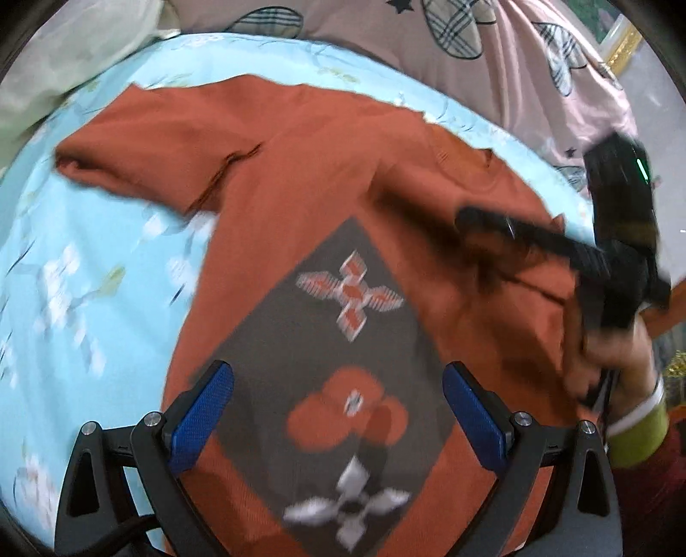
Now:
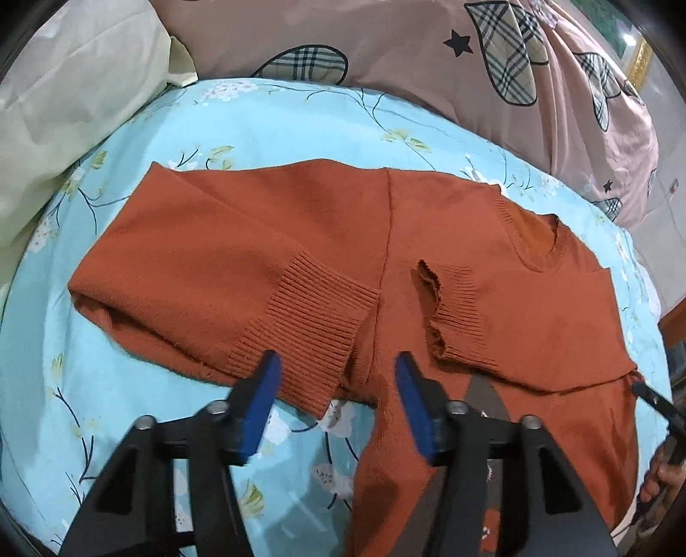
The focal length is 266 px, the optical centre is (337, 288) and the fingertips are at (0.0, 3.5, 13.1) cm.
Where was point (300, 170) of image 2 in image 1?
[230, 83]
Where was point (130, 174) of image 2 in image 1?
[114, 92]
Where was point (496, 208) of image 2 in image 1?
[417, 126]
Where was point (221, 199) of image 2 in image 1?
[172, 101]
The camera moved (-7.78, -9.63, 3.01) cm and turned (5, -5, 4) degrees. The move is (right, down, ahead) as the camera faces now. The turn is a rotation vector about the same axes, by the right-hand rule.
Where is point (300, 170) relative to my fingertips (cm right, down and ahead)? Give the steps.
Match in image 1: (230, 83)
Lens distortion: too large to triangulate
Depth ≈ 20.5 cm
Right of the camera ≈ -3.1 cm
Down from the camera ≈ -9.9 cm
Offset = (right, down, depth) - fingertips = (-3.1, -9.9, 20.5) - (0.0, 3.5, 13.1) = (-3.1, -13.4, 7.4) cm
Between the fingers? no
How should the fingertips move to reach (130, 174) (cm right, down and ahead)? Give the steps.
Match in image 1: (114, 92)
Lens distortion: too large to triangulate
Depth ≈ 18.4 cm
Right of the camera ≈ -20.4 cm
Down from the camera ≈ -11.3 cm
Offset = (right, down, depth) - fingertips = (-20.4, -11.3, 18.4) - (0.0, 3.5, 13.1) = (-20.4, -14.8, 5.3) cm
Between the fingers? no
